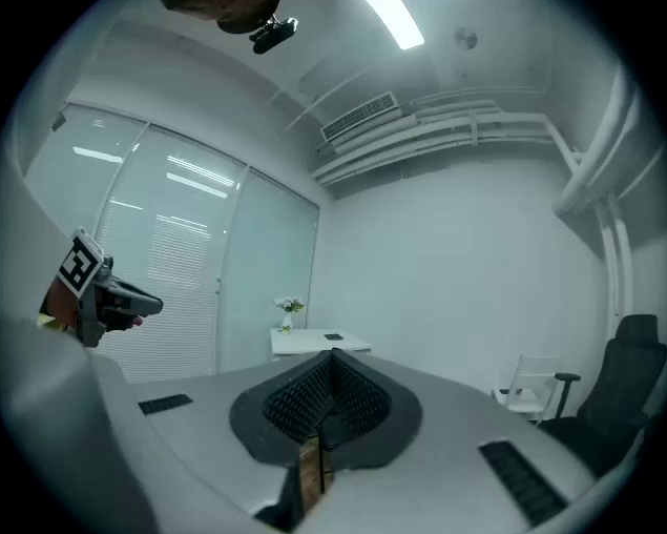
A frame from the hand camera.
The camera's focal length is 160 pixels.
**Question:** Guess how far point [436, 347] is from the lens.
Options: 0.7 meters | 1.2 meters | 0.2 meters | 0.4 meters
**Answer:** 1.2 meters

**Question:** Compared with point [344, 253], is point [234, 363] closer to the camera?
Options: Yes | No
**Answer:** Yes

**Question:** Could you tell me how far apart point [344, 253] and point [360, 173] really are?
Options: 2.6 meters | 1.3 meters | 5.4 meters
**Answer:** 1.3 meters

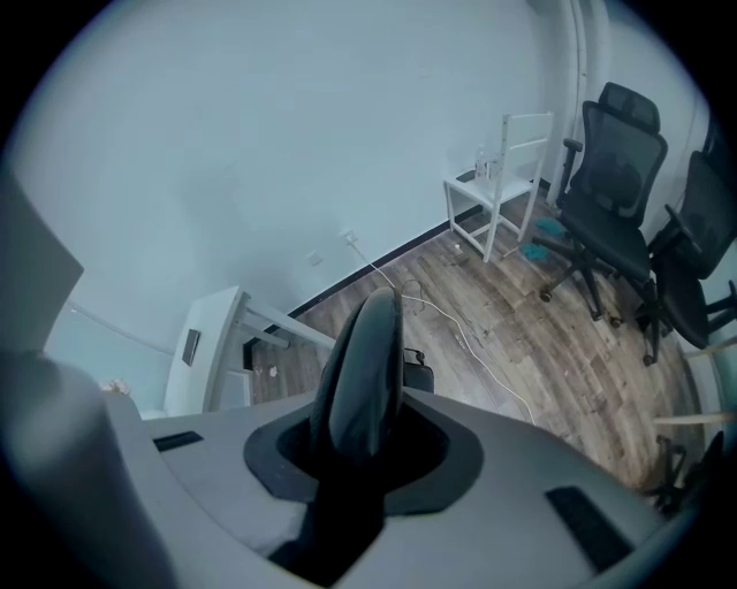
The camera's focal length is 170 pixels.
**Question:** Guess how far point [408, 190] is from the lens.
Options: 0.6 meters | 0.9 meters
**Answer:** 0.9 meters

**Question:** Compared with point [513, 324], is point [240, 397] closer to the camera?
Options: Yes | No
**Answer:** No

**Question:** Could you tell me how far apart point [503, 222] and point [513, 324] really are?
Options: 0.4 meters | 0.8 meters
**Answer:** 0.8 meters

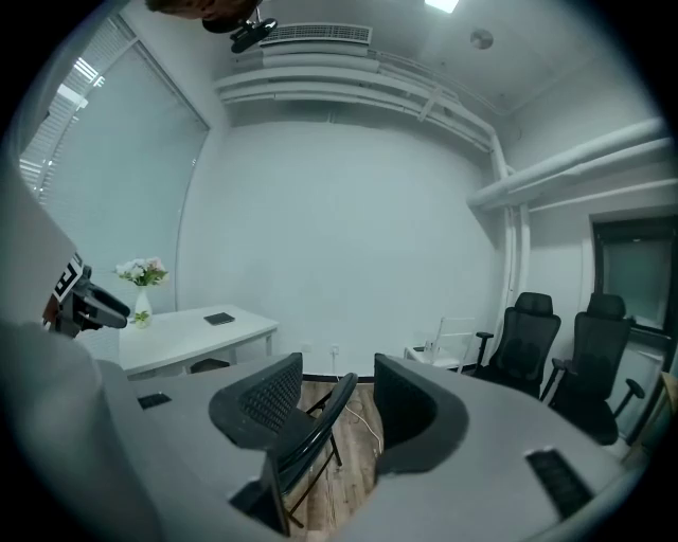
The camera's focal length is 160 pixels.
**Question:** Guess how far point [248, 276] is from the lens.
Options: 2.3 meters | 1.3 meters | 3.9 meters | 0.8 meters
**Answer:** 1.3 meters

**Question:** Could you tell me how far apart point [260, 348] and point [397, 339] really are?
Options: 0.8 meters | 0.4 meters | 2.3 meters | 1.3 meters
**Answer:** 1.3 meters

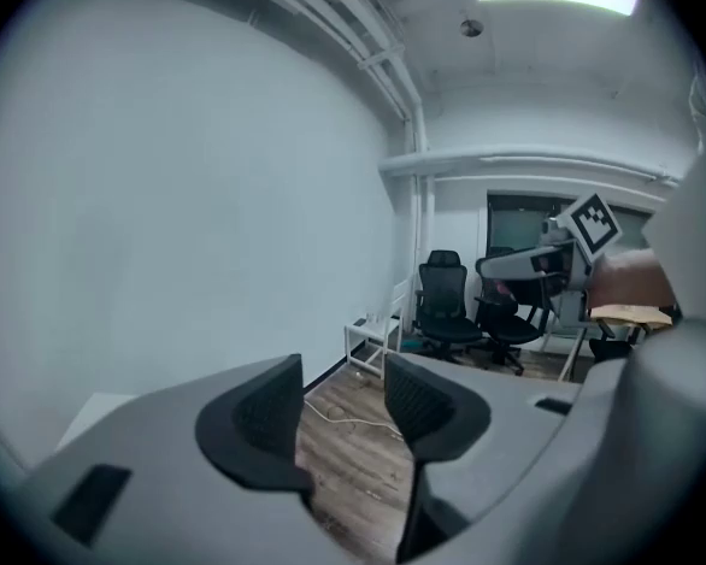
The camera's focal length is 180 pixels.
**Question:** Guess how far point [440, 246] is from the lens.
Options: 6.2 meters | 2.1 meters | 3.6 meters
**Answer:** 2.1 meters

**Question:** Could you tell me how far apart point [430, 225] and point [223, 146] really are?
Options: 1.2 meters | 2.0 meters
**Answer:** 2.0 meters

